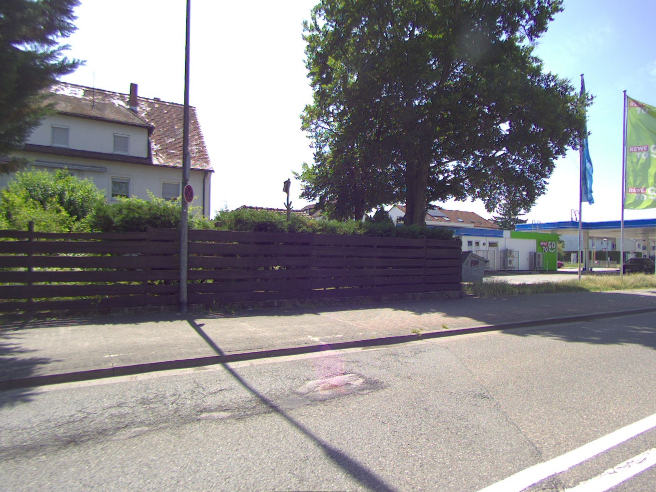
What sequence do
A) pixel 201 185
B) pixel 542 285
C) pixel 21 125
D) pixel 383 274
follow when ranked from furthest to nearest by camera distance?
pixel 201 185
pixel 542 285
pixel 383 274
pixel 21 125

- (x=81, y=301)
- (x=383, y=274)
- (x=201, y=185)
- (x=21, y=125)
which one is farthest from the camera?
(x=201, y=185)

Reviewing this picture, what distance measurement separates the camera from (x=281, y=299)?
10273 millimetres

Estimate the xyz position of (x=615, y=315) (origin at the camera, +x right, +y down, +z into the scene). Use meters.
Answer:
(7.35, 1.73, 10.56)

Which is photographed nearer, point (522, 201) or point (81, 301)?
point (81, 301)

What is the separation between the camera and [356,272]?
1150 cm

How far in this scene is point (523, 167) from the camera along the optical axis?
18.8 meters

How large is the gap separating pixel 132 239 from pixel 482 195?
18671 mm

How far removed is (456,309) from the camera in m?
10.4

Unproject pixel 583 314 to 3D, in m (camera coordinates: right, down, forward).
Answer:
(6.51, 1.67, 10.48)

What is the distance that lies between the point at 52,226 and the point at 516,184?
19168 millimetres

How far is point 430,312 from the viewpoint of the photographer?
975 cm

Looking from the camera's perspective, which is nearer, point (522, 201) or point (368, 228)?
point (368, 228)

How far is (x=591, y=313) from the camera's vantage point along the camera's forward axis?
1073 cm

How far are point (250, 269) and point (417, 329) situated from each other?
429cm

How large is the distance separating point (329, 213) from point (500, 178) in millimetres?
10078

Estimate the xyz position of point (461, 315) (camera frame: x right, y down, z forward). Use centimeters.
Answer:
(313, 155, 953)

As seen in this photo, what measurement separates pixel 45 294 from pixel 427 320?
7686 millimetres

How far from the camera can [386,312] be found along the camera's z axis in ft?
31.2

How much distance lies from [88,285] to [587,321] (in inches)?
432

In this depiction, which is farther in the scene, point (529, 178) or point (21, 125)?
point (529, 178)

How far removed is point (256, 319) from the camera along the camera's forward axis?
27.1 ft

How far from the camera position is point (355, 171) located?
718 inches
